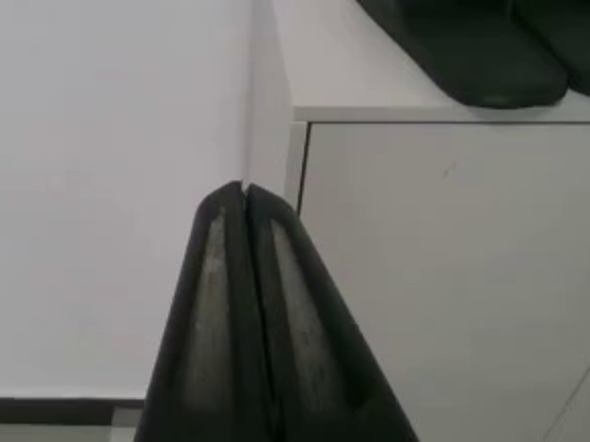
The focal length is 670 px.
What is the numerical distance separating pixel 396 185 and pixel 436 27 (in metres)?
0.107

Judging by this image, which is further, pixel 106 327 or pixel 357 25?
pixel 106 327

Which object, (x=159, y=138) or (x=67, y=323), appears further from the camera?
(x=67, y=323)

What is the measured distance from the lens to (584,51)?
436 millimetres

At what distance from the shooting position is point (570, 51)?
435 mm

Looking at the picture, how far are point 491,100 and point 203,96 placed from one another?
384 millimetres

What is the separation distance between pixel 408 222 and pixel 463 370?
0.187m

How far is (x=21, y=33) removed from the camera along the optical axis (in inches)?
25.22

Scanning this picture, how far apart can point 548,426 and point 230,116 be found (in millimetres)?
440

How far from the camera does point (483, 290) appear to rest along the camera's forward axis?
51.2 centimetres

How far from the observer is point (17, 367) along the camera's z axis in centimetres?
97.4

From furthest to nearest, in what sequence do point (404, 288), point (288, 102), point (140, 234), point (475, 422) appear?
point (140, 234) → point (475, 422) → point (404, 288) → point (288, 102)

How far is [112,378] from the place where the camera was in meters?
1.016

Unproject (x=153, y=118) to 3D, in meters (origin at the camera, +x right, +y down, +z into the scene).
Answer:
(-0.159, -0.113, 0.722)

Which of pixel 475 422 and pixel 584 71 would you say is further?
pixel 475 422

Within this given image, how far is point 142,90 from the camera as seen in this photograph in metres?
0.699

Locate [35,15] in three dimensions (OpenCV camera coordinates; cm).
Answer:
(-26.0, -20.6, 63.3)

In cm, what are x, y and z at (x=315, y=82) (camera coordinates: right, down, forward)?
(1.0, -8.3, 40.6)

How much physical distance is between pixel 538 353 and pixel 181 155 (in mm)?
419

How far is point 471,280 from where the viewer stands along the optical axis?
1.646 ft

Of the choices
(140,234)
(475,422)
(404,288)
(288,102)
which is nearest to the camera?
(288,102)

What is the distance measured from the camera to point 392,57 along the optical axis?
1.435ft

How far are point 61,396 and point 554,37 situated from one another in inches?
35.08
